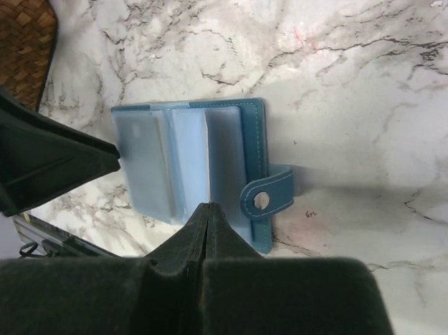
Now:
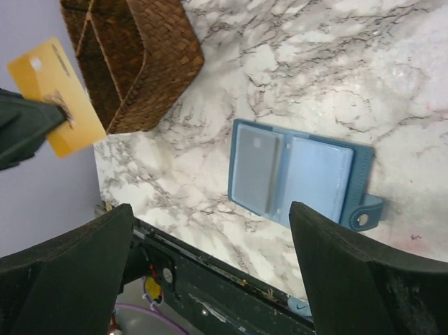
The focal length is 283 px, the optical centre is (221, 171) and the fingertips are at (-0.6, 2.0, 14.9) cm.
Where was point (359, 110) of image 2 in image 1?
[223, 55]
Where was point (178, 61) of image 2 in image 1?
[12, 20]
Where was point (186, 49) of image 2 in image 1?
[24, 4]
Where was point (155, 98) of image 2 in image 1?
[8, 76]
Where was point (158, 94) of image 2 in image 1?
[10, 70]
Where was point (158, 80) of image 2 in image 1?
out of view
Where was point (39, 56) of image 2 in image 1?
out of view
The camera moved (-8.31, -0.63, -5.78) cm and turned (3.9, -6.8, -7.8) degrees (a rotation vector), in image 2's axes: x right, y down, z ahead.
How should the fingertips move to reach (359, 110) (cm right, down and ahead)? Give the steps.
Same point in image 1: (223, 55)
Lens distortion: small
Corrected for the turn = (223, 55) rotated by (-3.9, 6.8, 7.8) degrees = (270, 79)
Parallax in x = 270 − 359 = -89 px
Pixels from centre = 270 − 221 = 49 px
Depth = (focal length × move right − pixels from centre × move ahead) / parallax = (283 × (-8.31) − 49 × (-5.78)) / (-89) = (-2351.73 − (-283.22)) / (-89) = -2068.51 / (-89) = 23.2 cm
Right of the camera ≈ 11.5 cm
Down from the camera ≈ -5.1 cm
From the fingertips = (right, down, depth) − fingertips = (11.5, -5.1, 23.2) − (-0.6, 2.0, 14.9) = (12.1, -7.1, 8.3) cm
Would the fingertips close on that exact spot? no
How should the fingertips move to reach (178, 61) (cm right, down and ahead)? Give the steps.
Same point in image 1: (12, 20)
Lens distortion: small
Corrected for the turn = (12, 20) rotated by (-3.9, 6.8, 7.8) degrees = (84, 31)
Parallax in x = 84 − 178 = -94 px
Pixels from centre = 84 − 221 = -137 px
Depth = (focal length × move right − pixels from centre × move ahead) / parallax = (283 × (-8.31) − (-137) × (-5.78)) / (-94) = (-2351.73 − 791.86) / (-94) = -3143.59 / (-94) = 33.4 cm
Right of the camera ≈ -5.2 cm
Down from the camera ≈ -13.2 cm
From the fingertips = (right, down, depth) − fingertips = (-5.2, -13.2, 33.4) − (-0.6, 2.0, 14.9) = (-4.6, -15.2, 18.5) cm
Would the fingertips close on that exact spot? no
